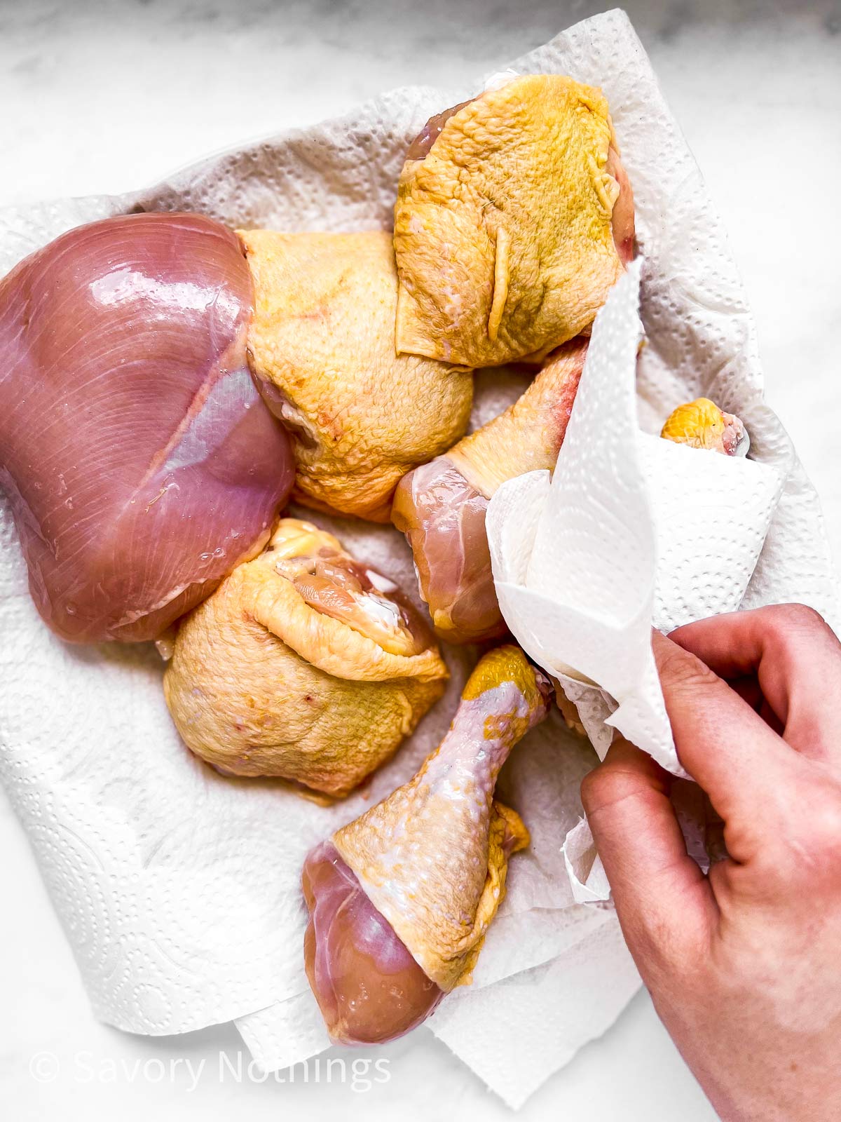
From the viewpoint of this photo, the point at (280, 455) is 42 centimetres away.
In the real scene, the crumpled paper towel @ (625, 538) and the point at (70, 623) are separated by 19 centimetres, point to point.
Out of the crumpled paper towel @ (625, 538) and the point at (70, 623), closest to the camera is the crumpled paper towel @ (625, 538).
The z-distance from the camera to the point at (209, 935) is 44 centimetres.
The distance between the lens and the raw chicken piece @ (420, 869) is 41 centimetres.
